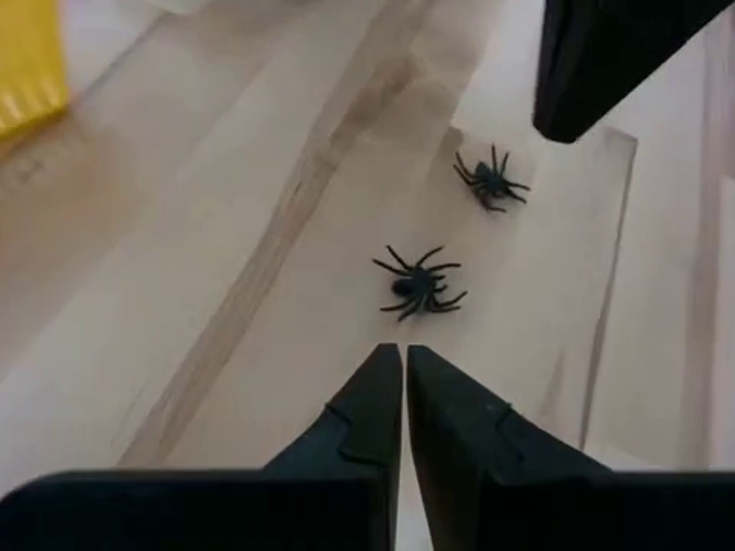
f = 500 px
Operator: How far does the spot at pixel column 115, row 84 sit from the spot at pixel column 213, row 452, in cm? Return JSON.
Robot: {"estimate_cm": 15.9}
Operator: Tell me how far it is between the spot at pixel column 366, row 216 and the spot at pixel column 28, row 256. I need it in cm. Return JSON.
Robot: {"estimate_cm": 12.0}
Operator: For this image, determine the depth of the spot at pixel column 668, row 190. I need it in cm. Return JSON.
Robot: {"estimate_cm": 23.0}
